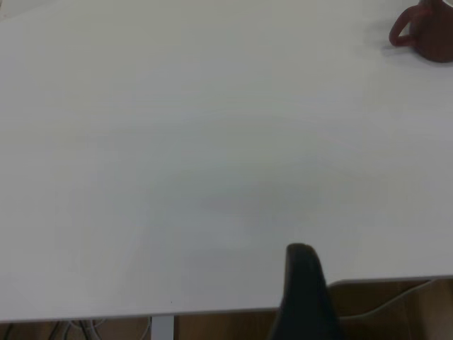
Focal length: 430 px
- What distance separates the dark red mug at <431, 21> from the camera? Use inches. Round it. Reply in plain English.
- Approximately 21 inches.
